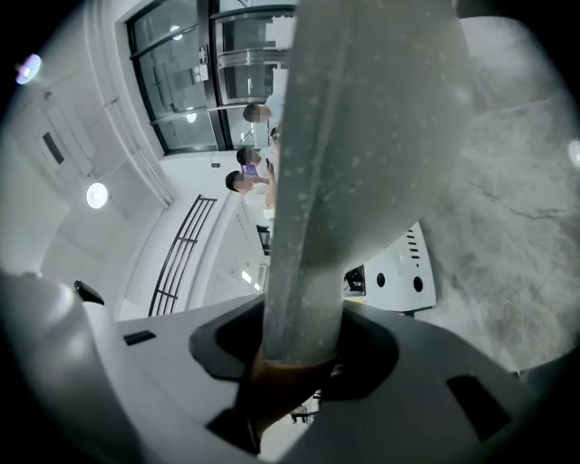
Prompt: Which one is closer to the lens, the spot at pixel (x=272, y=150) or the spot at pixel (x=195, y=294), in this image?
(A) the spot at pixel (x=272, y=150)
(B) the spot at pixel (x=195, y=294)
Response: (A)

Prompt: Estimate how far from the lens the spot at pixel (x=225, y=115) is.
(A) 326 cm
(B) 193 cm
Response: (B)

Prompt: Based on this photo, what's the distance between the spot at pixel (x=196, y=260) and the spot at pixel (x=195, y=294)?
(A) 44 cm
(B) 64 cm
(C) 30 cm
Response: (B)

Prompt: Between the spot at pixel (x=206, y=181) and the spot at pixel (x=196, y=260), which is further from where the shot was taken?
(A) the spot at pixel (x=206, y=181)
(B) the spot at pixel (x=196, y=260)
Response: (A)

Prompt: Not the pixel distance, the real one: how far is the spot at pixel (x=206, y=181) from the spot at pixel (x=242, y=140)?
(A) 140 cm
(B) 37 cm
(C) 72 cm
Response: (A)

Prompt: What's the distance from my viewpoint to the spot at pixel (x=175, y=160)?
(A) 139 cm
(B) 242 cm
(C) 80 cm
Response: (B)

